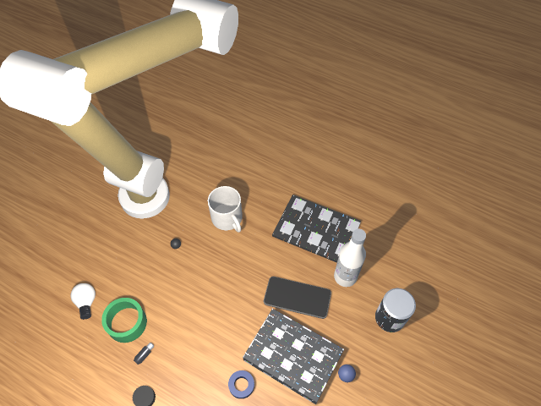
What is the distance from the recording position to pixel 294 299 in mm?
1255

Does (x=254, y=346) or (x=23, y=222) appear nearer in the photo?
(x=254, y=346)

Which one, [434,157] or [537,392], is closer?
[537,392]

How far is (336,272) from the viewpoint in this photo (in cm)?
126.3

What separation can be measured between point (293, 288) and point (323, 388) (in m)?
0.25

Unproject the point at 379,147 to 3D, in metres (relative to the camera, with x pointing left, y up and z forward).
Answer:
(-0.324, 0.165, 1.506)

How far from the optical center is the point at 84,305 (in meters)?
1.22

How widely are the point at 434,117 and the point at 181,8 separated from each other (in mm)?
880

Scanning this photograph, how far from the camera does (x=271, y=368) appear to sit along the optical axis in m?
1.15

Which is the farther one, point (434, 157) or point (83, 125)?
point (434, 157)

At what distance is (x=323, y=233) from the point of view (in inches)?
53.07

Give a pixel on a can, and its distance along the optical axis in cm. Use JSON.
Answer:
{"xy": [395, 309], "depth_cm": 113.7}

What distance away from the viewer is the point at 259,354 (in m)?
1.16

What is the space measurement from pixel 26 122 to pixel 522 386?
1543 mm

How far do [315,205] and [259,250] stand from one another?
203mm

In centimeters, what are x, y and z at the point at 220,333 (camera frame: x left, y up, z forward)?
(12.2, -31.6, 122.0)

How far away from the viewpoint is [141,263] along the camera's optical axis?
1315 millimetres

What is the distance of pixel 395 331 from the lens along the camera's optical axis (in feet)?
3.97
